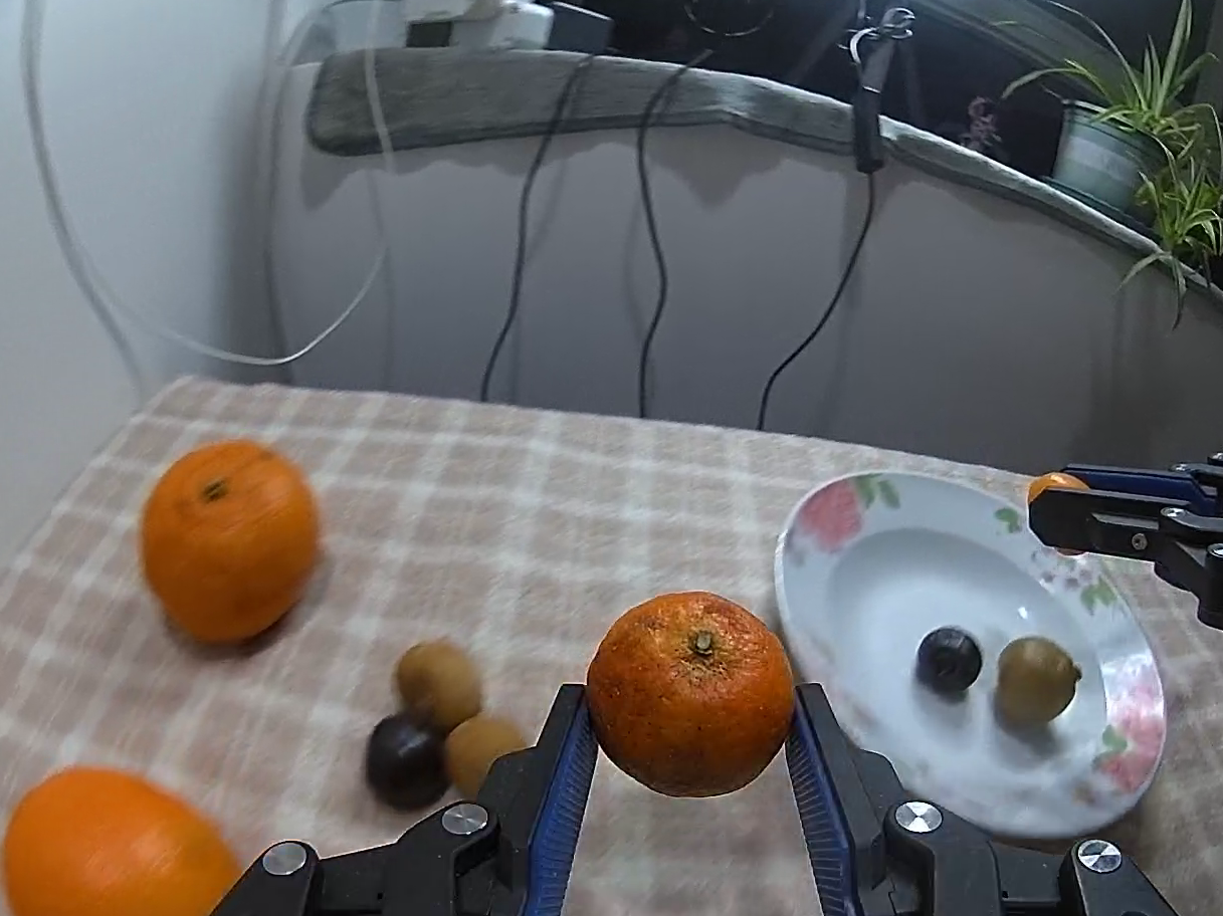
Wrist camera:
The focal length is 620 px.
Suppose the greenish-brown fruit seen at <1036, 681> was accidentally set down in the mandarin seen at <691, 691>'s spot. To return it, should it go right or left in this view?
right
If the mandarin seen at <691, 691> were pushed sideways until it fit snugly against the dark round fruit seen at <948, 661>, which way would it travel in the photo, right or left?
right
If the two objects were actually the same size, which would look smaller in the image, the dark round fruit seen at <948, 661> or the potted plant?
the potted plant
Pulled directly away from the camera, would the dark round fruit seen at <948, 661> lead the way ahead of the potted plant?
no
